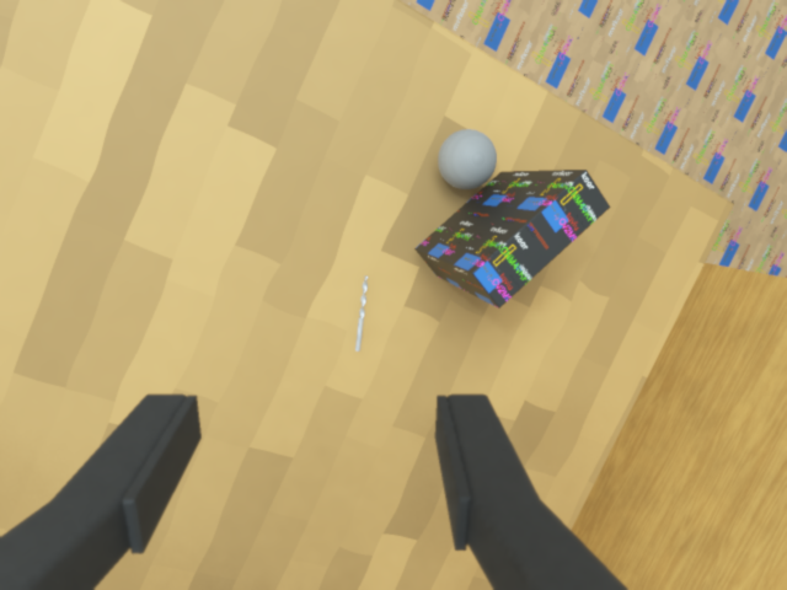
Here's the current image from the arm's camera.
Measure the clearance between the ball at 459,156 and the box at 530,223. approximately 0.3 in
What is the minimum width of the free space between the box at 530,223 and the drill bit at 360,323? approximately 1.5 in
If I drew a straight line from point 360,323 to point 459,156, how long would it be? approximately 5.3 in
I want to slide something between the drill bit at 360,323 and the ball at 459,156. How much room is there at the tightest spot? approximately 3.4 in
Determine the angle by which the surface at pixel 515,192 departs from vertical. approximately 0 deg
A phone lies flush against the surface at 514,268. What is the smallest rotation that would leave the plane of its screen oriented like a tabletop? approximately 0 deg
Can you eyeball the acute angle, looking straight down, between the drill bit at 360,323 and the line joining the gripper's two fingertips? approximately 84 deg
